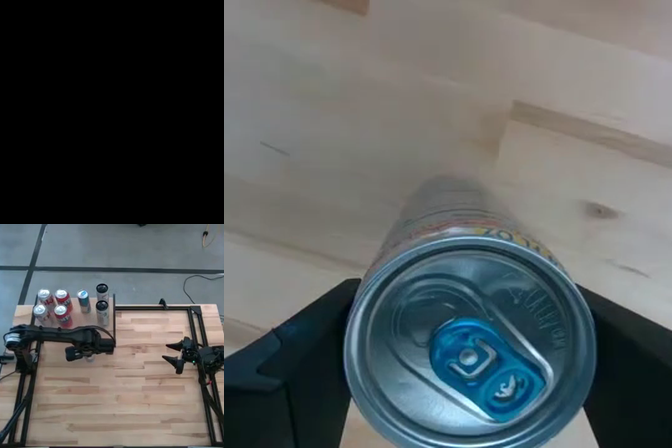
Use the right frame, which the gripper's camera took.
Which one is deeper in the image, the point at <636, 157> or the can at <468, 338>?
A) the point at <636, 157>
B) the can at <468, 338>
A) the point at <636, 157>
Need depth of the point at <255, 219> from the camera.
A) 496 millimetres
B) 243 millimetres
B) 243 millimetres
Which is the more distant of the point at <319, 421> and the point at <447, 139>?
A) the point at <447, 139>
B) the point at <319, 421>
A) the point at <447, 139>
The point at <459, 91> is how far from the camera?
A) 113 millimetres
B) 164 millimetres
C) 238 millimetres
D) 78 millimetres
C) 238 millimetres
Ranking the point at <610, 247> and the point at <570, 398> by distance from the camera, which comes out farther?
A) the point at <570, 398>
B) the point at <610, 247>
B) the point at <610, 247>
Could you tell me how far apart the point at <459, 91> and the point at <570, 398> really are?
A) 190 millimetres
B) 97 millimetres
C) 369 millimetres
A) 190 millimetres
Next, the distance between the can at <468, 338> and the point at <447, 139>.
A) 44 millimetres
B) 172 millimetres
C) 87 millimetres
B) 172 millimetres
